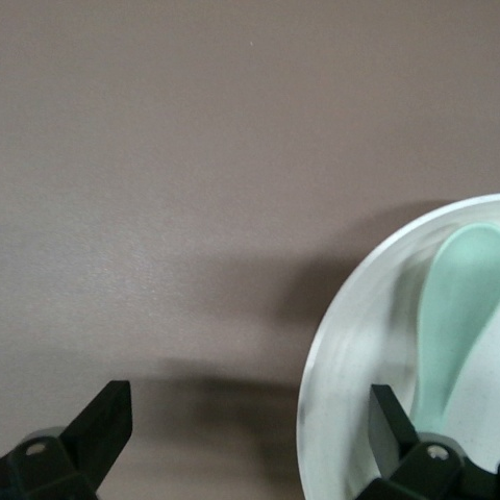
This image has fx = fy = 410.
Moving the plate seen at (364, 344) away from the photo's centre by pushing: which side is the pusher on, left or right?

Left

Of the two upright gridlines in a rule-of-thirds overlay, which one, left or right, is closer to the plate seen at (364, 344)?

Right

